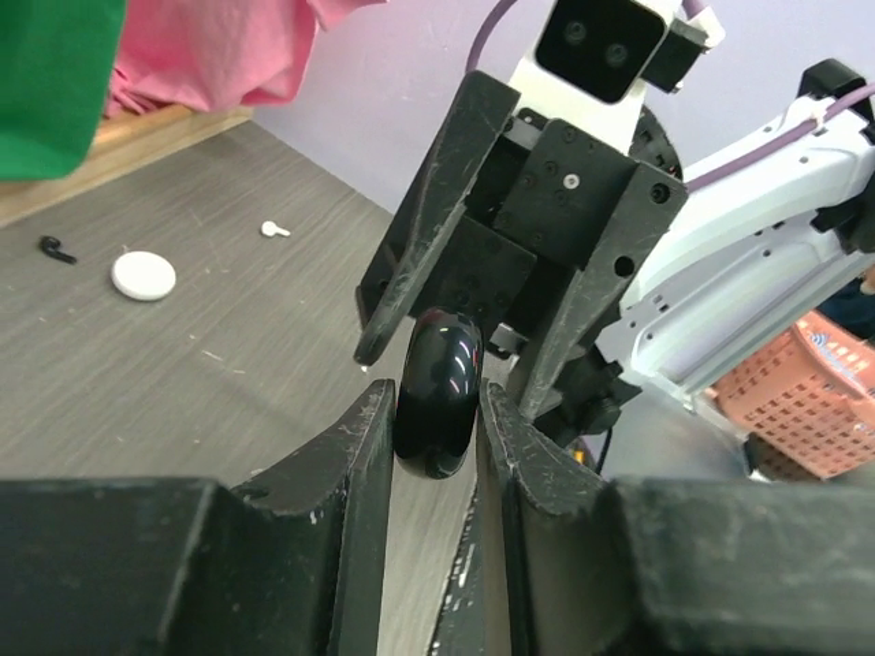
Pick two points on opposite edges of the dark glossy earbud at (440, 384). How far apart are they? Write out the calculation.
True span: about 4.2 cm
Opposite edges: (424, 475), (453, 313)
Span in pixels = sqrt((453 - 424)^2 + (475 - 313)^2) = 165 px
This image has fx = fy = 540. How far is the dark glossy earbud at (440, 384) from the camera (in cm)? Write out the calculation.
Depth = focal length * true span / span in pixels = 540 * 4.2 / 165 = 13.7 cm
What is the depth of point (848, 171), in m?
0.34
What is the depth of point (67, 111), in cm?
40.2
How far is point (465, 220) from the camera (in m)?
0.22
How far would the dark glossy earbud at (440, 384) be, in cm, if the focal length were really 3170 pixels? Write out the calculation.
Depth = focal length * true span / span in pixels = 3170 * 4.2 / 165 = 80.7 cm
